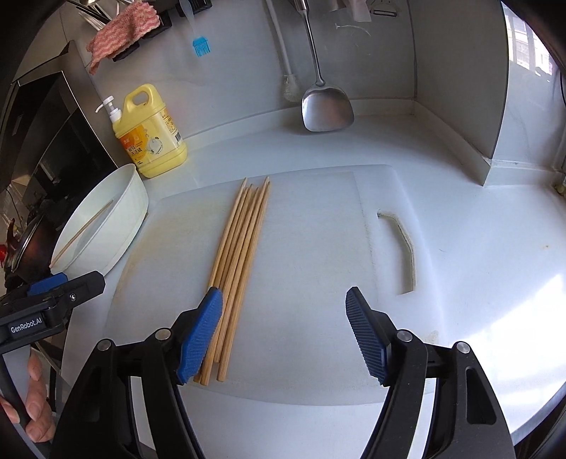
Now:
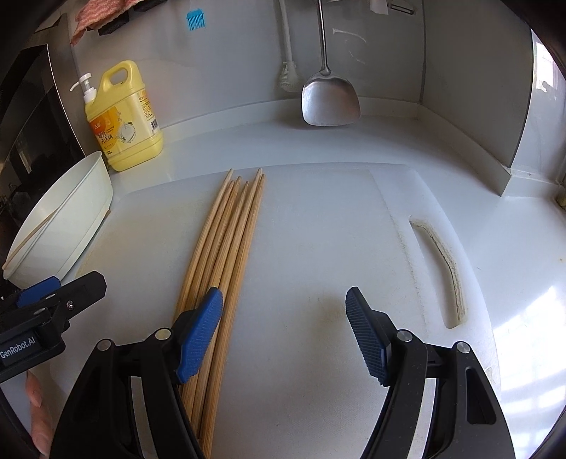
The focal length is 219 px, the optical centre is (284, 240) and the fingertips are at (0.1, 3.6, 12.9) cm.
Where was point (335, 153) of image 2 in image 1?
[329, 158]
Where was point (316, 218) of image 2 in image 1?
[305, 215]
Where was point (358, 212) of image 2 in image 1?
[337, 208]
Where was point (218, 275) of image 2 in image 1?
[232, 271]
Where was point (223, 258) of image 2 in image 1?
[236, 257]
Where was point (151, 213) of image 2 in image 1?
[185, 215]
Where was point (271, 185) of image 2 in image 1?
[275, 190]
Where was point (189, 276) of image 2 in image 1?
[214, 272]
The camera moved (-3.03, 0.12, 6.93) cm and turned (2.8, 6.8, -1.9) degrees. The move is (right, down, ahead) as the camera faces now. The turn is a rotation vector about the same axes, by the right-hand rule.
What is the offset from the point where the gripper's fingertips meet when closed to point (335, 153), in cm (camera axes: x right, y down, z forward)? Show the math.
Match in image 1: (329, 158)
Lens distortion: small
Without the rotation = (329, 158) rotated by (-2.8, -6.8, 1.9) degrees = (304, 172)
Shift in x = 304 - 335 = -31 px
Pixels from centre = 304 - 284 = 20 px
Depth = (focal length × move right - pixels from centre × move ahead) / shift = (219 × (-3.03) - 20 × 6.93) / (-31) = (-663.57 - 138.6) / (-31) = -802.17 / (-31) = 25.9 cm
Right of the camera ≈ 6.6 cm
Down from the camera ≈ -11.2 cm
Offset = (right, down, depth) - fingertips = (6.6, -11.2, 25.9) - (0.1, 3.6, 12.9) = (6.5, -14.8, 13.0) cm
Between the fingers? no
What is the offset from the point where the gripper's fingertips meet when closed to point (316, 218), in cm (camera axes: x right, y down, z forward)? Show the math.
Match in image 1: (305, 215)
Lens distortion: small
Without the rotation = (305, 215) rotated by (-2.8, -6.8, 1.9) degrees = (280, 226)
Shift in x = 280 - 316 = -36 px
Pixels from centre = 280 - 284 = -4 px
Depth = (focal length × move right - pixels from centre × move ahead) / shift = (219 × (-3.03) - (-4) × 6.93) / (-36) = (-663.57 - (-27.72)) / (-36) = -635.85 / (-36) = 17.7 cm
Right of the camera = (x - centre x) × depth / focal length = (316 - 284) × 17.7 / 219 = 2.6 cm
Down from the camera = (y - centre y) × depth / focal length = (218 - 240) × 17.7 / 219 = -1.8 cm
Offset = (right, down, depth) - fingertips = (2.6, -1.8, 17.7) - (0.1, 3.6, 12.9) = (2.5, -5.4, 4.8) cm
Between the fingers? no
